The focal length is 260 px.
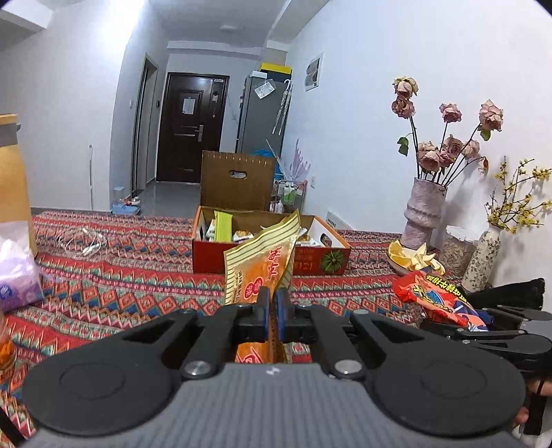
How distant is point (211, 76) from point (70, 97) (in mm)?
2747

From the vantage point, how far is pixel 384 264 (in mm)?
635

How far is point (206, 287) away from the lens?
43.5 cm

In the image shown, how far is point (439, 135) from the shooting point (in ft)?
2.613

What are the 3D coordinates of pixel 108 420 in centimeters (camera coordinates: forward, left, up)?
(3.3, 3.3, -3.8)

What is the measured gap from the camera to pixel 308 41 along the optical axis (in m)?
2.279

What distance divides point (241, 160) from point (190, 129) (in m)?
3.605

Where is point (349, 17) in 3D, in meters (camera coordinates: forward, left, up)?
(1.388, -0.569, 1.602)

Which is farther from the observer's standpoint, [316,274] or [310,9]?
[310,9]

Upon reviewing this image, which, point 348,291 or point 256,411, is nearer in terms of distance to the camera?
point 256,411

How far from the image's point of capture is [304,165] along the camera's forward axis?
7.589 ft

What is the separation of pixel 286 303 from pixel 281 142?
3171 millimetres

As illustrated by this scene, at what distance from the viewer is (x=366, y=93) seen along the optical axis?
1296 millimetres

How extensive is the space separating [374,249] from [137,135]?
12.056 ft

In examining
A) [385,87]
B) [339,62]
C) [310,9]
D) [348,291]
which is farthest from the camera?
[310,9]

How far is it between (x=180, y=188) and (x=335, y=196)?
3229 mm

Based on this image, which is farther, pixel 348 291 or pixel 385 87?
pixel 385 87

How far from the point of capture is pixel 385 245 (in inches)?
30.75

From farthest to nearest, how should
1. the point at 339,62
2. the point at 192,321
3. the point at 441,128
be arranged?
the point at 339,62, the point at 441,128, the point at 192,321

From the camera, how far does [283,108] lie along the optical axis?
9.551 feet

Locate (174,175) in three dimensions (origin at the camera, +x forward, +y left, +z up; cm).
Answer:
(452.3, 186.8, 101.3)

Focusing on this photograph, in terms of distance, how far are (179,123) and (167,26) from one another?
1.857 metres

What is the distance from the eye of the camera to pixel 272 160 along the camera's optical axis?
4.418 ft
